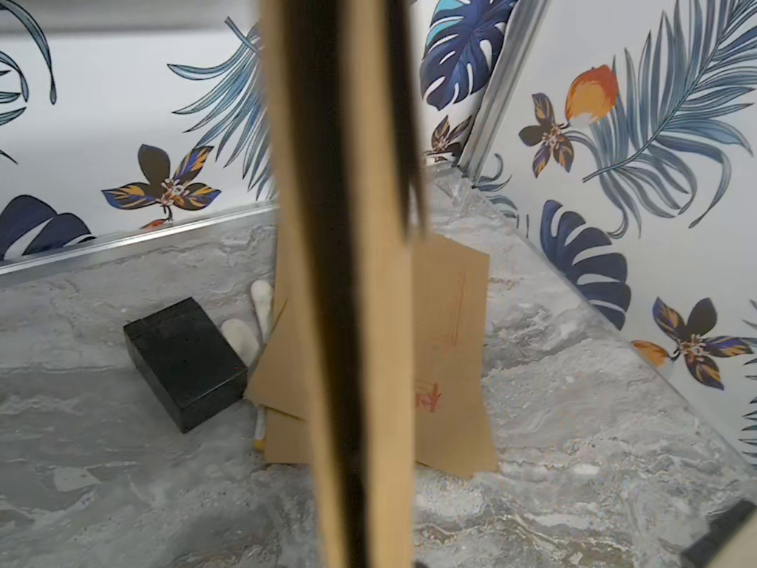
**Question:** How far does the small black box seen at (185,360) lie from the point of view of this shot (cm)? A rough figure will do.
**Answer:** 45 cm

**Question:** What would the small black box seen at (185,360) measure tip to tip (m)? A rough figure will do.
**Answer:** 0.11 m

